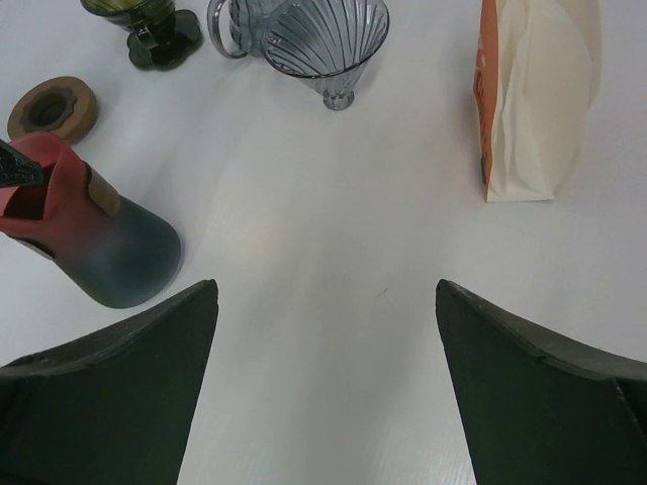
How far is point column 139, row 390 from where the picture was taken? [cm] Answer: 8.9
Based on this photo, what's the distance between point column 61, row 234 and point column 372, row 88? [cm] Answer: 30.5
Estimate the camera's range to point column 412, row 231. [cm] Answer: 33.5
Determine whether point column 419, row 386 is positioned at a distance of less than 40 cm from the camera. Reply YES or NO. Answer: YES
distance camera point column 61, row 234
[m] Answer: 0.257
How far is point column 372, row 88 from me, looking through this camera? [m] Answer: 0.402
